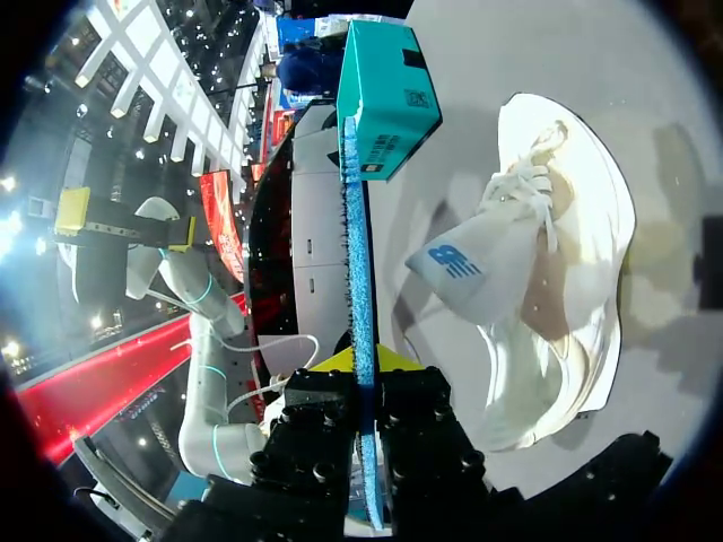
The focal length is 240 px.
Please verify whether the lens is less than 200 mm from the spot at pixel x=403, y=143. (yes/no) No.
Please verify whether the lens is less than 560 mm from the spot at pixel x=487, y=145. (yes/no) Yes.
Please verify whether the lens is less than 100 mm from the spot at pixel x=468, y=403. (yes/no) No.
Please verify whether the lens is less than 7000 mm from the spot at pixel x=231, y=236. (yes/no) Yes.
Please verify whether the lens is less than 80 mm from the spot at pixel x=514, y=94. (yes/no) No.
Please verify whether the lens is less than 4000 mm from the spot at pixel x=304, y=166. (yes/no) Yes.
